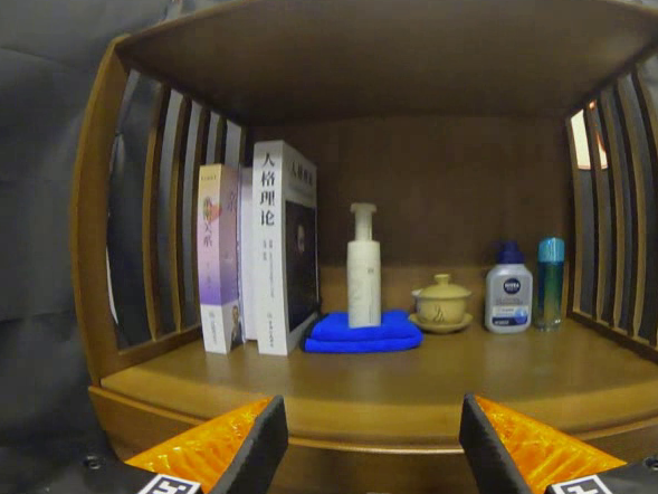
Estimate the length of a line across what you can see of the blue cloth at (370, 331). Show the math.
True span: about 12.3 cm
Endpoints: (309, 334), (420, 330)
Span in the image = sqrt((420 - 309)^2 + (334 - 330)^2) = 111 px
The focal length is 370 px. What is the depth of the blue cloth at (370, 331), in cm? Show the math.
Distance from the camera = focal length * true span / span in the image = 370 * 12.3 / 111 = 41.0 cm
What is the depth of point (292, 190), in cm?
39.8
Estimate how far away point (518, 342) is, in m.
0.414
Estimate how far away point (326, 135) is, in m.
0.553
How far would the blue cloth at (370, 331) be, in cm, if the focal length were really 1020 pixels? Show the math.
Distance from the camera = focal length * true span / span in the image = 1020 * 12.3 / 111 = 113.0 cm
